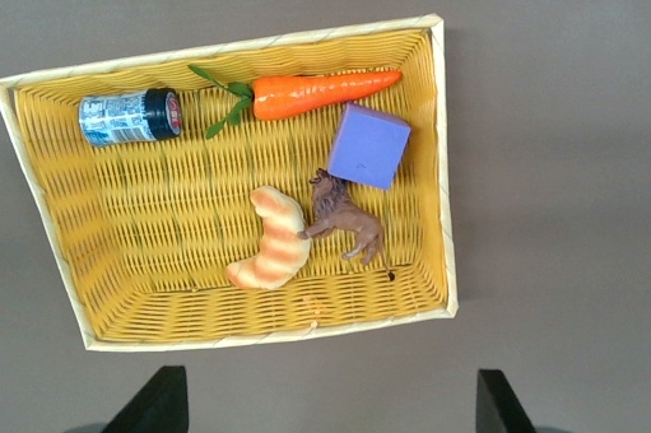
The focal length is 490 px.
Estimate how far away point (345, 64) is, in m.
0.46
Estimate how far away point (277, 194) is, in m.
0.50
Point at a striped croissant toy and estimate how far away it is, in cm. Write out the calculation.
Location: (280, 259)
Edge pixels: (258, 288), (289, 197)
Size in pixels = sqrt((289 - 258)^2 + (288 - 197)^2) = 96 px
Actual size: about 10.2 cm
Distance = focal length * actual size / size in pixels = 490 * 10.2 / 96 = 52.1 cm
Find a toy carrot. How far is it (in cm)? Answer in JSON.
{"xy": [278, 97], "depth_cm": 45.4}
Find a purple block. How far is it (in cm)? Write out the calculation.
Location: (371, 138)
Edge pixels: (356, 183), (380, 112)
Size in pixels = sqrt((380 - 356)^2 + (183 - 112)^2) = 75 px
Actual size: about 6.7 cm
Distance = focal length * actual size / size in pixels = 490 * 6.7 / 75 = 43.8 cm
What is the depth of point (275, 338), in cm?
50.1
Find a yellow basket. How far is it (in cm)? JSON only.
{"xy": [147, 220], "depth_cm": 52.4}
